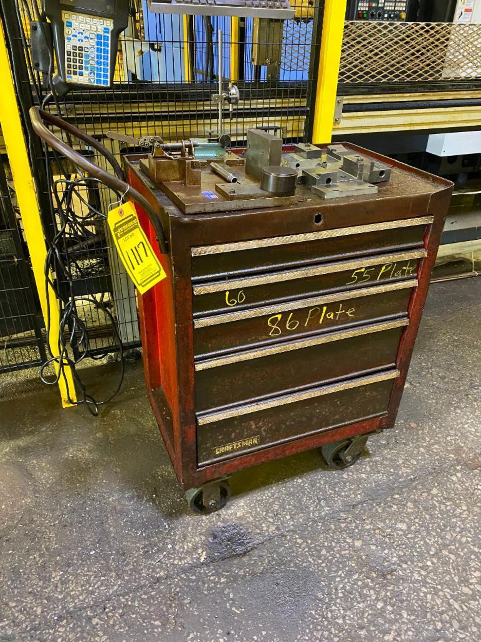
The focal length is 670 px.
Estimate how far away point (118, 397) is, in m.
2.32
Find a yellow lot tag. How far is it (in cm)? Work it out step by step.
Position in the image: (135, 248)
Edge pixels: (117, 207), (151, 286)
Size in the image = sqrt((151 - 117)^2 + (286 - 207)^2) = 86 px
Physical size ≈ 19.9 cm
Depth = focal length * physical size / size in the image = 670 * 19.9 / 86 = 155.0 cm
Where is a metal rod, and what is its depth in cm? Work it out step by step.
Position in the image: (220, 81)
Edge pixels: (220, 29), (220, 134)
Size in the image = 134 - 29 = 105 px
Physical size ≈ 27.8 cm
Depth = focal length * physical size / size in the image = 670 * 27.8 / 105 = 177.4 cm
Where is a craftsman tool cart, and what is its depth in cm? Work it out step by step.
Position in the image: (280, 299)
Edge pixels: (213, 510), (331, 145)
Size in the image = sqrt((331 - 213)^2 + (510 - 145)^2) = 384 px
Physical size ≈ 93.5 cm
Depth = focal length * physical size / size in the image = 670 * 93.5 / 384 = 163.1 cm
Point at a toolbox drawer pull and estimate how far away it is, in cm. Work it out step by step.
Position in the image: (306, 235)
Edge pixels: (191, 251), (432, 218)
Size in the image = sqrt((432 - 191)^2 + (251 - 218)^2) = 243 px
Physical size ≈ 54.7 cm
Depth = focal length * physical size / size in the image = 670 * 54.7 / 243 = 150.8 cm
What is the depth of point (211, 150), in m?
1.76
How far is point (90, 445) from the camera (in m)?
2.10
